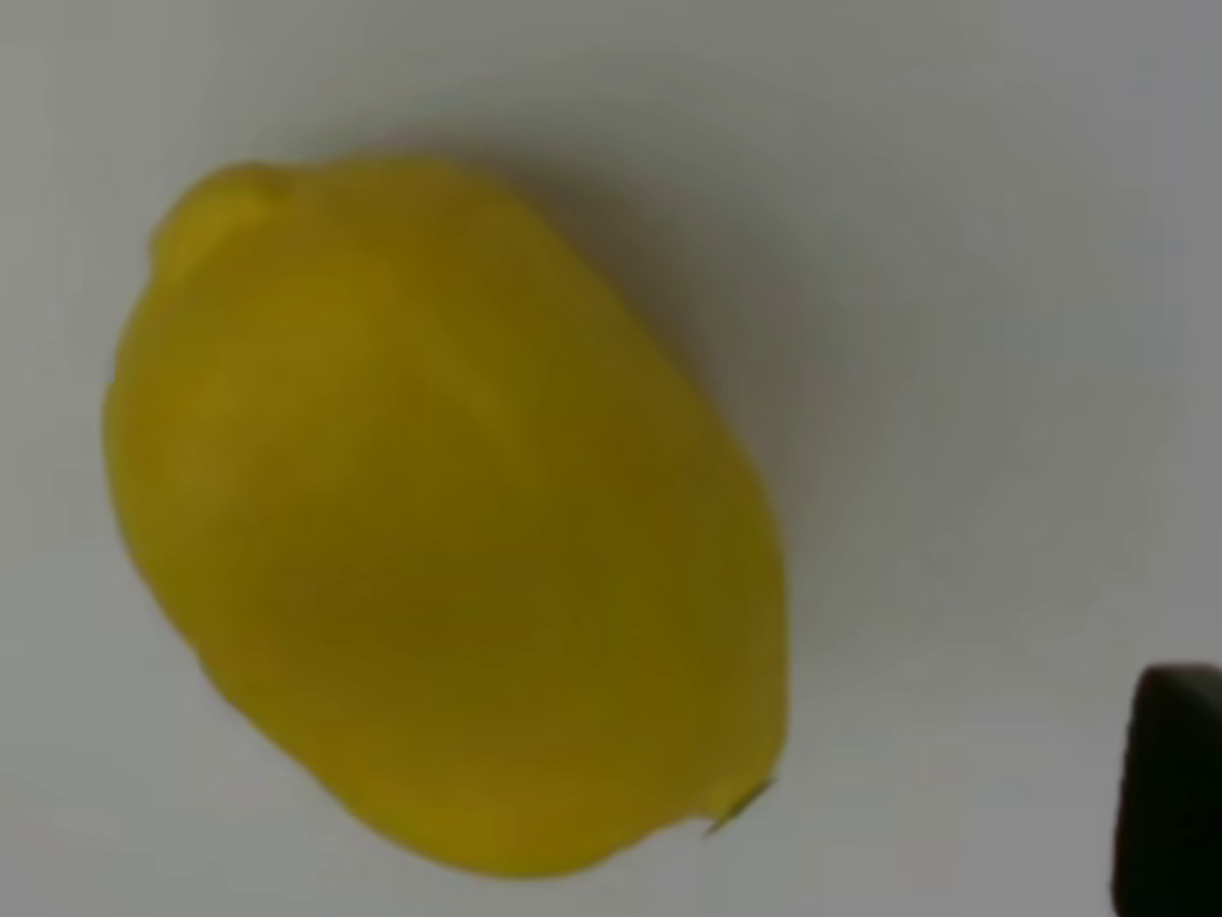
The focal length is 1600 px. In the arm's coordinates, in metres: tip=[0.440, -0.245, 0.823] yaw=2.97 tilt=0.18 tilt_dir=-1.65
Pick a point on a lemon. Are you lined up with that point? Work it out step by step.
Lemon: pixel (442, 514)
Going straight down, the gripper lands at: (503, 554)
Gap right in the picture: about -0.006 m
Gap up in the picture: about 0.004 m
Picture right, in the arm's axes = (cos(yaw), sin(yaw)) = (cos(2.97), sin(2.97)) = (-0.985, 0.171)
Picture up, in the arm's axes = (-sin(yaw), cos(yaw)) = (-0.171, -0.985)
Move = gap right * picture right + gap up * picture up = -0.006 * (-0.985, 0.171) + 0.004 * (-0.171, -0.985) = (0.005, -0.005) m
Goal = tip + move = (0.440, -0.245) + (0.005, -0.005) = (0.445, -0.250) m
Distance to move = sqrt(0.005^2 + (-0.005)^2) = 0.007 m
Lined up (within 0.02 m)? 0.007 < 0.02, so yes
